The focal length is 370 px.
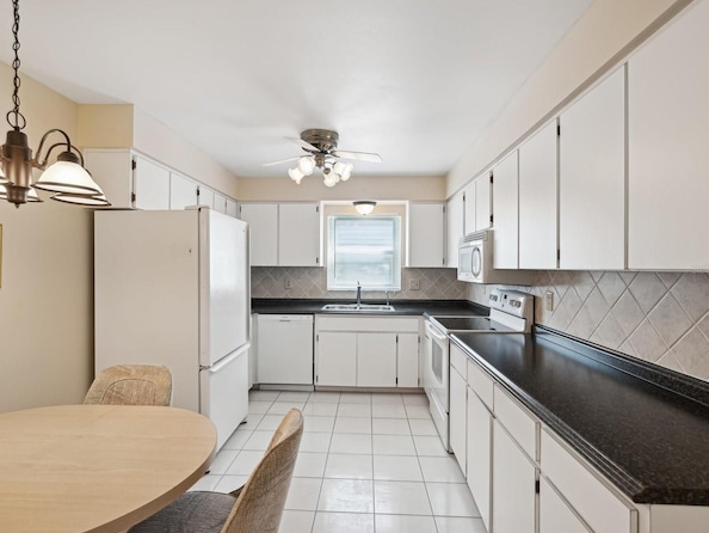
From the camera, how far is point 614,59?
1.31 metres

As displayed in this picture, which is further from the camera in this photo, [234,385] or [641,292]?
[234,385]

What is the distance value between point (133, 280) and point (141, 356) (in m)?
0.50

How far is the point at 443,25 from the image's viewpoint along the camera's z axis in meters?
1.59

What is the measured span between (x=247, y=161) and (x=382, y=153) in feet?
4.41

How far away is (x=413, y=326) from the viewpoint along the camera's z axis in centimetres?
384

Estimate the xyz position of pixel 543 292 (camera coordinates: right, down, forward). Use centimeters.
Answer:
(126, 17, 247)

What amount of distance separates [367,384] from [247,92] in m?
2.91

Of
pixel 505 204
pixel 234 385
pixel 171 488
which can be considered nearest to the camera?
pixel 171 488

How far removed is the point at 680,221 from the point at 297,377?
3503 mm

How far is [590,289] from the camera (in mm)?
1979

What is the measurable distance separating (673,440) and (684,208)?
0.63m

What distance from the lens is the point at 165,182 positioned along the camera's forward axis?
2.80 m

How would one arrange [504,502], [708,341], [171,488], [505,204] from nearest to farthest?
[171,488] → [708,341] → [504,502] → [505,204]

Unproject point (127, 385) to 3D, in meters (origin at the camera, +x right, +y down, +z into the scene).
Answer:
(-1.11, 0.58, 1.80)

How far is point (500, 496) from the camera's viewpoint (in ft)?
5.26

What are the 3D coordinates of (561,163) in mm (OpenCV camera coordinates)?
(941, -469, 1690)

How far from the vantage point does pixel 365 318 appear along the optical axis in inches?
152

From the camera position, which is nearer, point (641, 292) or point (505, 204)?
point (641, 292)

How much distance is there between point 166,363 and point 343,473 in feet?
4.43

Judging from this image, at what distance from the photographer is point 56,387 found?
221 cm

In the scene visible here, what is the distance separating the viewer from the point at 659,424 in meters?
1.11

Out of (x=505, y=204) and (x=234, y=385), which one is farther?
(x=234, y=385)
